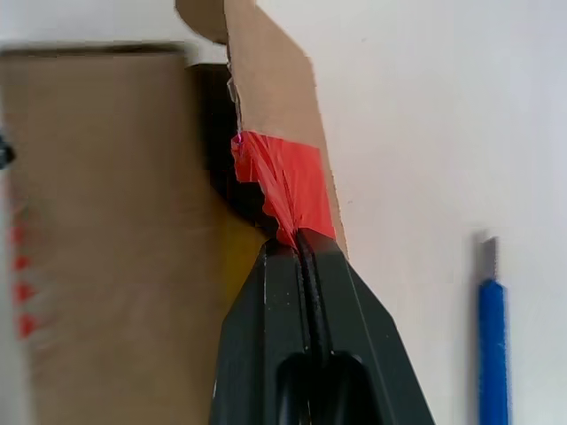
Given pixel [283, 142] and pixel [484, 257], return the one closer to the camera.
Should be pixel [283, 142].
I need to know: is pixel [493, 235] over 10 cm from the camera?
Yes
Is pixel [487, 386] farther from the camera than pixel [285, 259]?
Yes
Based on this photo, what's the distance between pixel [320, 280] and pixel [283, 142]? Report lengths in centimeters.
~5 cm
How far is pixel [312, 148] from me, looking through this camera? Report lengths in centimeters.
13 cm.
What is the depth value of pixel [320, 280]? Report lengths in centimeters.
About 7 cm from the camera.
What is the Euclidean distance between pixel [312, 148] and pixel [484, 257]? Report lengths in centimeters.
The distance is about 13 cm.
